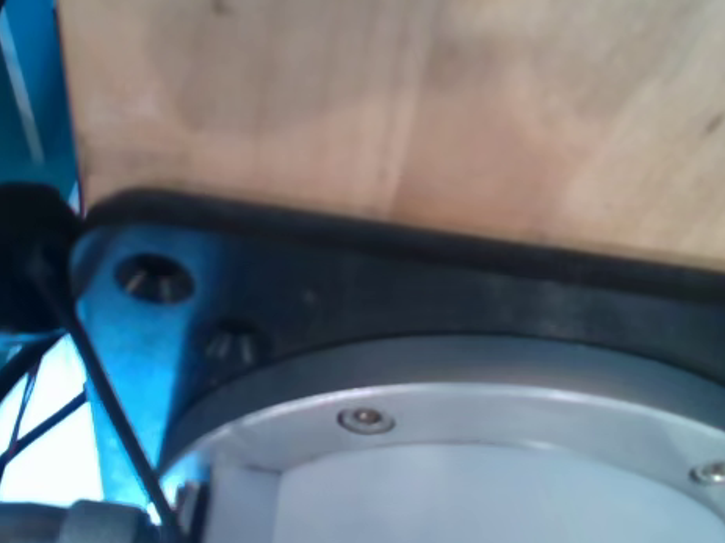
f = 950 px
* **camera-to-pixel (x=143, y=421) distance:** 161 mm
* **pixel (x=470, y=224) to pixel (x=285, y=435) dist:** 44 mm
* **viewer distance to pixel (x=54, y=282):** 135 mm
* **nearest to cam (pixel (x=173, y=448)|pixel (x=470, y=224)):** pixel (x=470, y=224)
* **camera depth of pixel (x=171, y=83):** 108 mm
